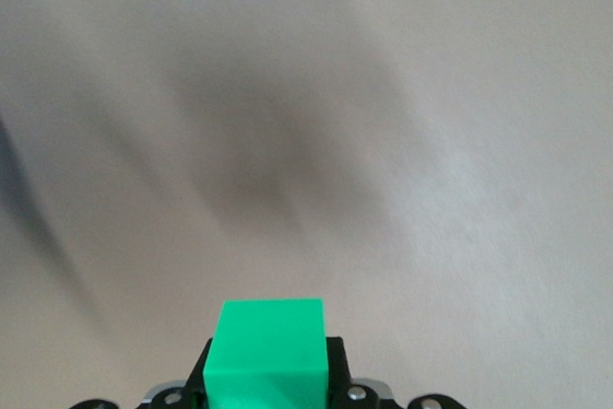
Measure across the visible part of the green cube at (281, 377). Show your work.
Actual size ≈ 3.4 cm
Edge pixels: (203, 379), (328, 377)
Size in the image = √((328 - 203)² + (379 - 377)²) = 125 px
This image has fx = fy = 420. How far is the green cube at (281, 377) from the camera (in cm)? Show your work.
Depth = focal length × actual size / size in the image = 420 × 3.4 / 125 = 11.4 cm
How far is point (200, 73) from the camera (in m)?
0.255
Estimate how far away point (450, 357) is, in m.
0.262
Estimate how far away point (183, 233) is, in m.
0.275
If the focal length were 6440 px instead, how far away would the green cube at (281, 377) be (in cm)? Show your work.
Depth = focal length × actual size / size in the image = 6440 × 3.4 / 125 = 175.2 cm
